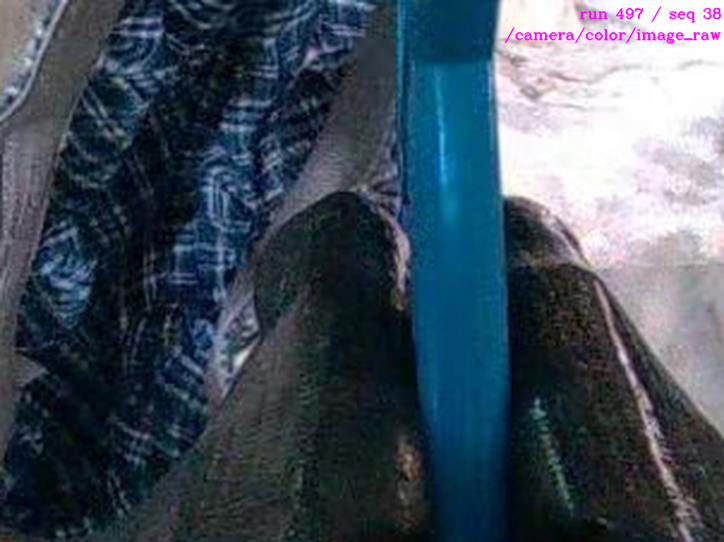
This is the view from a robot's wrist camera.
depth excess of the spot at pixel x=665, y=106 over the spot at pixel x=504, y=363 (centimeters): 108
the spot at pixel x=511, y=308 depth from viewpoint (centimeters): 7
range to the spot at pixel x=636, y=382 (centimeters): 7
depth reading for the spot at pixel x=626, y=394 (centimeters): 6
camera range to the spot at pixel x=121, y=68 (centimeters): 18
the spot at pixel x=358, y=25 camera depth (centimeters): 17
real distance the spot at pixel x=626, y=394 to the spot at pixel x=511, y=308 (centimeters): 1
